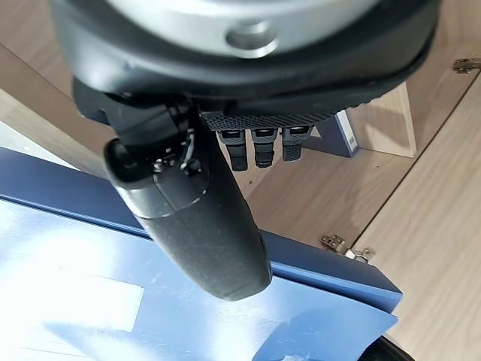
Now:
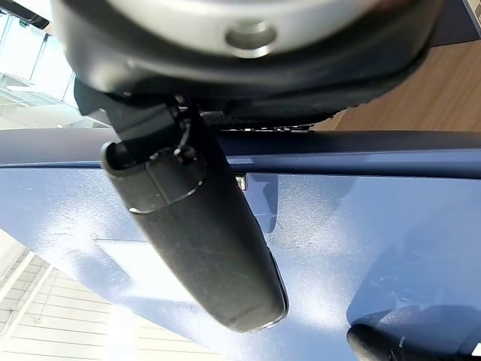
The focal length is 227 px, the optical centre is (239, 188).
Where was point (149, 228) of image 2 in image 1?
on the gripper
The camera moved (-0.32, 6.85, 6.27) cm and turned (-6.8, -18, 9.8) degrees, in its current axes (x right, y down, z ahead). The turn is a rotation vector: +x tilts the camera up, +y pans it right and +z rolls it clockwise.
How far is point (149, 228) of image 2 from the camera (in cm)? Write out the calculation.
Match in image 1: it moves with the camera, so can't triangulate
Estimated depth ≈ 6.1 cm
